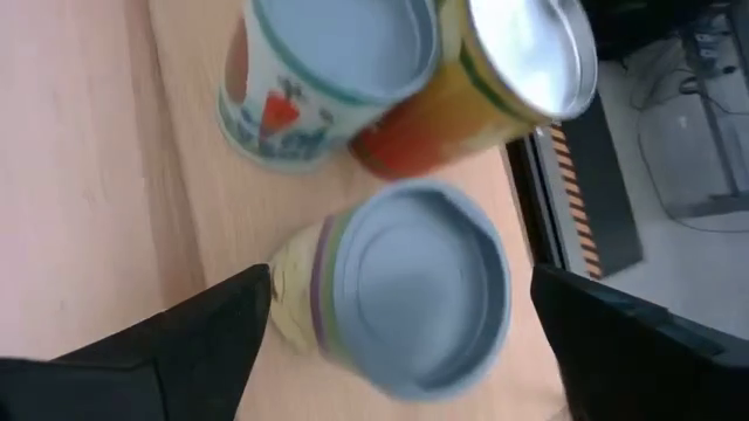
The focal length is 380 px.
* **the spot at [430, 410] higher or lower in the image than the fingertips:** lower
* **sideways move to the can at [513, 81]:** 36 mm right
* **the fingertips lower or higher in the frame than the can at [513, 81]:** lower
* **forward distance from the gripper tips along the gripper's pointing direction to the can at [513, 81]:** 37 mm
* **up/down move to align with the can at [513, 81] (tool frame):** 52 mm up
